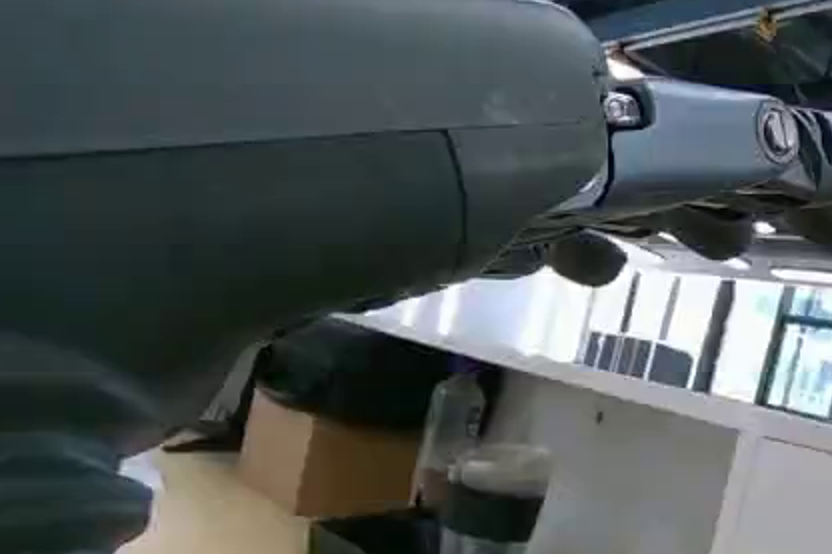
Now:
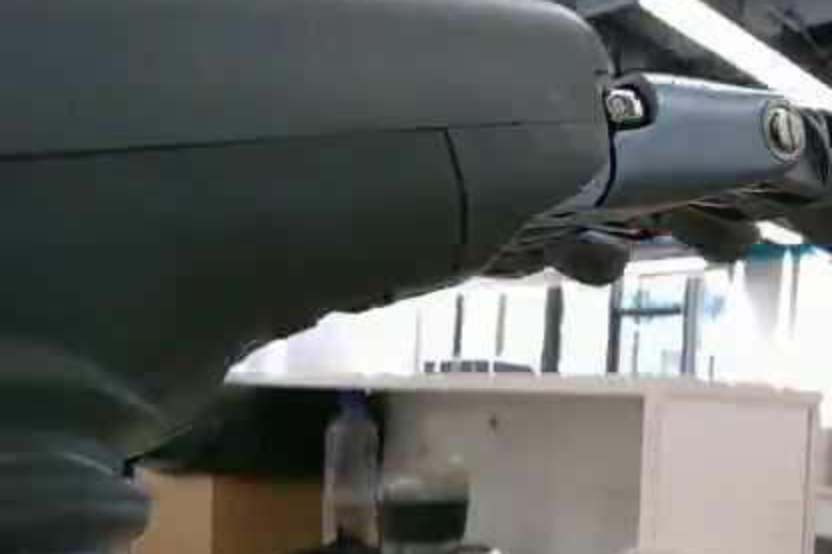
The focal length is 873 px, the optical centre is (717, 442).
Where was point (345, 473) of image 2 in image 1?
[443, 436]
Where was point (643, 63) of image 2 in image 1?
out of view
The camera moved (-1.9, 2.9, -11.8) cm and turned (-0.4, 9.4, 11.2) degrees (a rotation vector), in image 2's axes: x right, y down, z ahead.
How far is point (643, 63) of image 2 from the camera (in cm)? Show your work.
In image 1: out of view, so can't triangulate
Estimated depth ≈ 466.1 cm
